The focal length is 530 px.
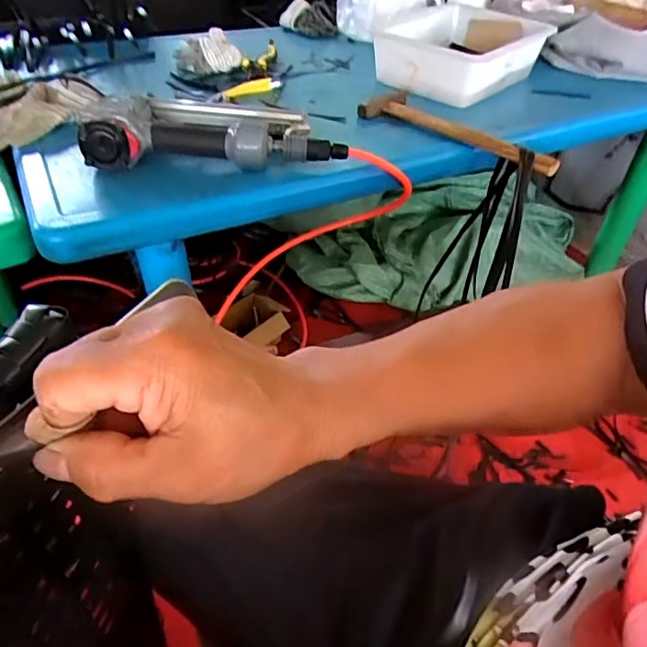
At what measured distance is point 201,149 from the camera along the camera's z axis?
58.2 cm

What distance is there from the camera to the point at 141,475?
0.174 meters

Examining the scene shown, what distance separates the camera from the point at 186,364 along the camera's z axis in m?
0.171

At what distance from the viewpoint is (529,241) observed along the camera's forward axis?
1.145m

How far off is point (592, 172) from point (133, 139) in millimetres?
1182

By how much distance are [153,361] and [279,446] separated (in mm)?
54

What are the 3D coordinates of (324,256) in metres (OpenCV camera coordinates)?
(0.003, -0.153, 1.217)

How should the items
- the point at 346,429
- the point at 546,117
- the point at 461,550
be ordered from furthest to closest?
the point at 546,117 > the point at 461,550 > the point at 346,429

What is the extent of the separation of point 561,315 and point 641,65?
85.1 cm

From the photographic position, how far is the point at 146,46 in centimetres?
87.8

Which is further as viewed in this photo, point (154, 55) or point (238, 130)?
point (154, 55)

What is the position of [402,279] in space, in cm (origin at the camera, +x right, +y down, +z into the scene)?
(16.8, -9.3, 112.3)

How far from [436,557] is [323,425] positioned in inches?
6.88

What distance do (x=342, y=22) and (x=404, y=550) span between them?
944 mm

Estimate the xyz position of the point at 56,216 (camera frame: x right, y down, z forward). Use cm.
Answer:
(-25.8, -10.4, 51.3)

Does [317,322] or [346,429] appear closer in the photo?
[346,429]

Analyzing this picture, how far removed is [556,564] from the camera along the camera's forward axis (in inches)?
12.09

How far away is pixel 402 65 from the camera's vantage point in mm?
782

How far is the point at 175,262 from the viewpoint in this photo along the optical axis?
2.107 feet

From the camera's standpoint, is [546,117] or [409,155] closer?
[409,155]

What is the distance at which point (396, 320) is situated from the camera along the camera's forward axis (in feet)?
4.006

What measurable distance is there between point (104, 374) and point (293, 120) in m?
0.543

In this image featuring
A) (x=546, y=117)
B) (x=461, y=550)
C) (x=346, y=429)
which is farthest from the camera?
(x=546, y=117)
